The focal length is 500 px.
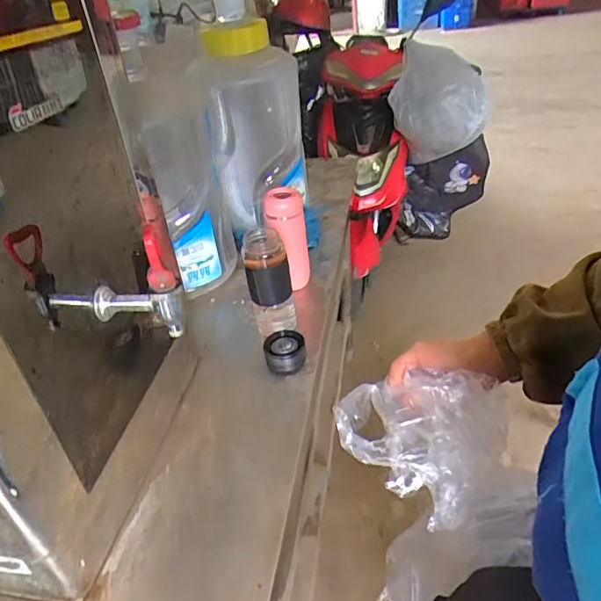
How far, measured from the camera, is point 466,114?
1.555m

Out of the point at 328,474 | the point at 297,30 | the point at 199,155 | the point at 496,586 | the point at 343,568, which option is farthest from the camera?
the point at 297,30

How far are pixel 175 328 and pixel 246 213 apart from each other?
647 mm

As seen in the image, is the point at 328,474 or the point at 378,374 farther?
the point at 378,374

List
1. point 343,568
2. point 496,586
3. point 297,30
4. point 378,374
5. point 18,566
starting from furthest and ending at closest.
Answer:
point 378,374
point 297,30
point 343,568
point 18,566
point 496,586

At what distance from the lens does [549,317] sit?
1.503ft

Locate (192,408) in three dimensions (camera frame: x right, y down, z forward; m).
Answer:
(-0.163, 0.163, 0.755)

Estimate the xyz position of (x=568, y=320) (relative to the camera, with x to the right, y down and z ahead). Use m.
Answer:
(0.241, 0.018, 0.450)

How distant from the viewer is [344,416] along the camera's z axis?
1.520 ft

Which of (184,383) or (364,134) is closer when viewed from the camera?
(184,383)

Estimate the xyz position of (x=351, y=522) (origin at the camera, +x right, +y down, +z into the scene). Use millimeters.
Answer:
(132, 580, 1305)

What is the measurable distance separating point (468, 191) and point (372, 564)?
5.125ft

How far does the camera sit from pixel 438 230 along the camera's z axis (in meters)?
2.394

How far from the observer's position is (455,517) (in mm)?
470

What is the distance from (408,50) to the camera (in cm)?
155.4

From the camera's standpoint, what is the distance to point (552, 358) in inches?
18.57

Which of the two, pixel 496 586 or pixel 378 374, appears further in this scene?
pixel 378 374

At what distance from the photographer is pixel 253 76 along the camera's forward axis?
92.8 cm

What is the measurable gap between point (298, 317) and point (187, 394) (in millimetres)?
249

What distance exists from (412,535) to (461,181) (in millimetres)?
1762

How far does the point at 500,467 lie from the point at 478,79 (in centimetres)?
140.1

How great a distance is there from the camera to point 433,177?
204.7 cm

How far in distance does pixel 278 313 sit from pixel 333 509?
2.178 ft
